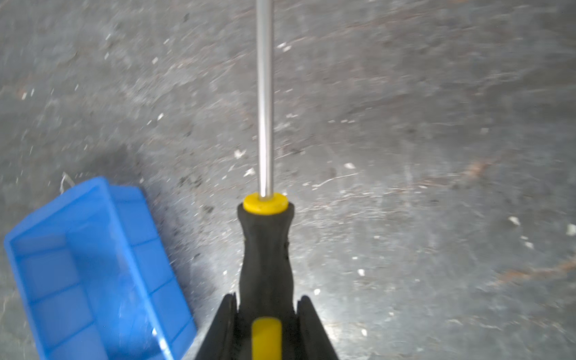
If I'm looking through this camera, how far away is point (x=335, y=143)? Answer in a sentence.

It's about 25.6 centimetres away.

Which is the closer of the two, point (x=178, y=209) or point (x=284, y=318)? Answer in a sentence.

The closer one is point (x=284, y=318).

How far is point (x=195, y=235) from me, looking through this camera? Answer in a sentence.

The depth is 26.4 centimetres.

So how far away from us is point (x=39, y=39) in this picture? Tell me briefly.

Looks like 28.8 centimetres.

What is the depth value of point (x=410, y=11)? Tell me briefly.

Approximately 25.4 centimetres.

Point (x=39, y=39) to point (x=284, y=318), how far? Tell me briefly.

46.5 centimetres or so.

How far does point (x=130, y=69) lie from the point of view of this shot? Answer in a sentence.

That's 27.7 centimetres.

